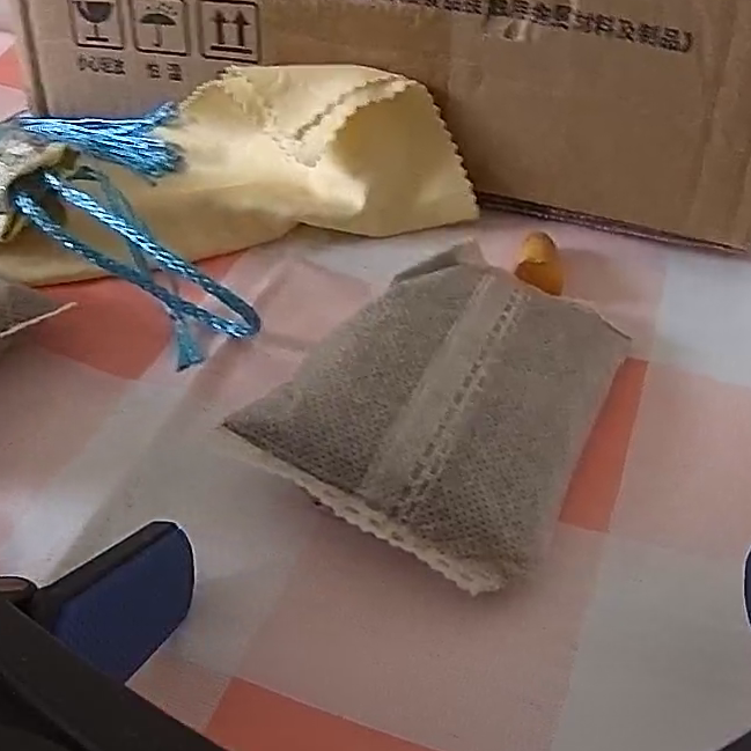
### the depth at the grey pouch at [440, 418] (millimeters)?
About 165 millimeters.

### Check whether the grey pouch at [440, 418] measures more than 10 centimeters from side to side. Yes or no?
No.

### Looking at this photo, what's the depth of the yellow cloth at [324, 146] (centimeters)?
About 21.7 centimeters.

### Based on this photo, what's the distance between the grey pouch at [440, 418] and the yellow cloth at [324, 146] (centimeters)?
About 8.9 centimeters.

